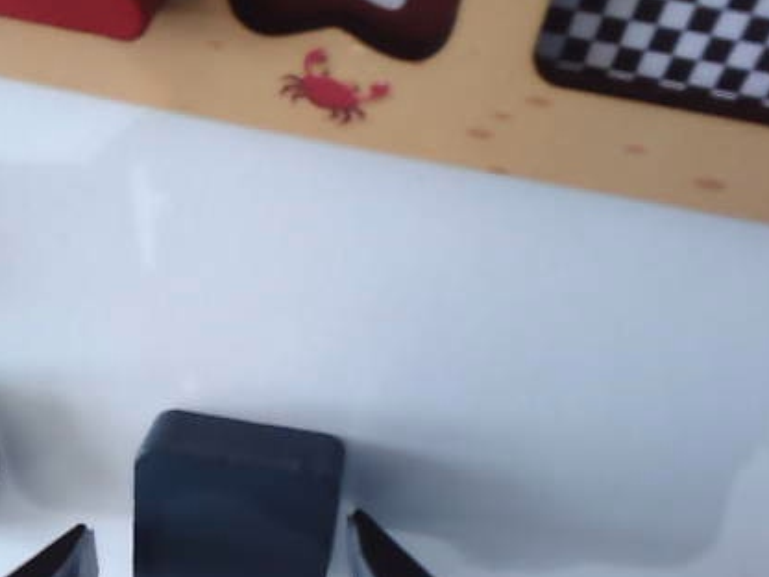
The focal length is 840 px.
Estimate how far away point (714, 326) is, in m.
0.115
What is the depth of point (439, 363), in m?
0.126
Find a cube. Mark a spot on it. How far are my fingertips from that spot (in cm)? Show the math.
Where the fingertips would meet: at (219, 542), depth ~ 13.7 cm
Cube: at (235, 516), depth ~ 13.3 cm
Forward = object depth - fingertip depth = 13.3 - 13.7 = -0.4 cm
Right of the fingertips ~ 0.3 cm
Down from the fingertips ~ -0.5 cm
Straight-line distance = sqrt(forward**2 + right**2 + down**2) = sqrt((-0.4)**2 + 0.3**2 + (-0.5)**2) = 0.7 cm
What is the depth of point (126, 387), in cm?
13.8
